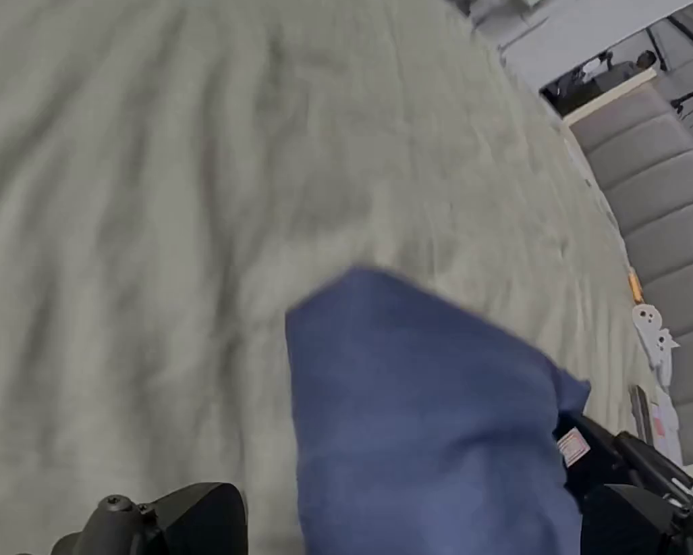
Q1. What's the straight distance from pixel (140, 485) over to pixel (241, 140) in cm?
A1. 13.7

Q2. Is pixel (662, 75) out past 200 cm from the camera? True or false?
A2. True

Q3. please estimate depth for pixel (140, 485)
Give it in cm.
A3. 8.3

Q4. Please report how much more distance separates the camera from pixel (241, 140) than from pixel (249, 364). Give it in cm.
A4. 4.1

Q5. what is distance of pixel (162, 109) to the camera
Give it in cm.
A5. 14.2

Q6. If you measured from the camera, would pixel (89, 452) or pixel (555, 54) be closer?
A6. pixel (89, 452)

